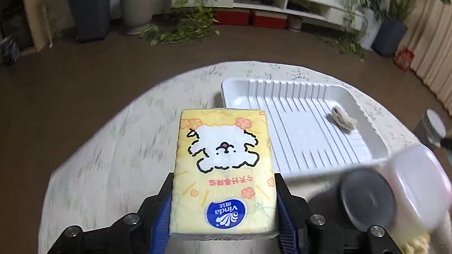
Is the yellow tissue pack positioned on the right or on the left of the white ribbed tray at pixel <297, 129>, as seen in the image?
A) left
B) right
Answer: A
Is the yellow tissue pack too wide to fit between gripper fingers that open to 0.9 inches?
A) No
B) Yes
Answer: B
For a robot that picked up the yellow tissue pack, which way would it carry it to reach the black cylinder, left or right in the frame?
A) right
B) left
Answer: A
